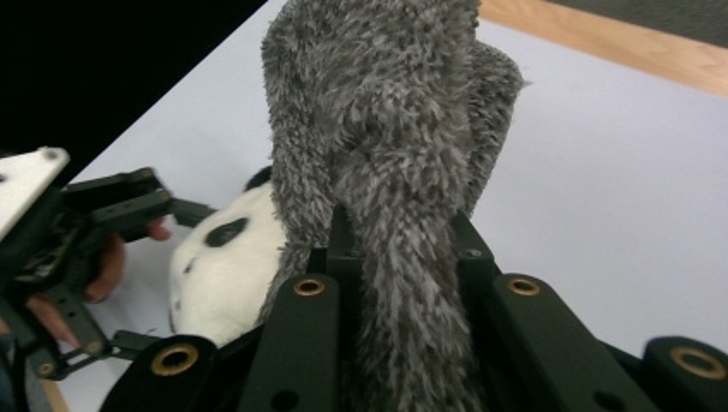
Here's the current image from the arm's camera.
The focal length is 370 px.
Operator: Is the cloth located at 387,129 less than 0.2 m from the camera?
Robot: yes
Operator: distance from camera to the point at 574,198?
Robot: Roughly 0.269 m from the viewpoint.
Operator: How much farther off is the point at 31,187 than the point at 412,153?
Robot: The point at 31,187 sits 0.110 m further back.
Operator: Guess how far the point at 672,311 is from the lens.
Robot: It's about 0.225 m away.
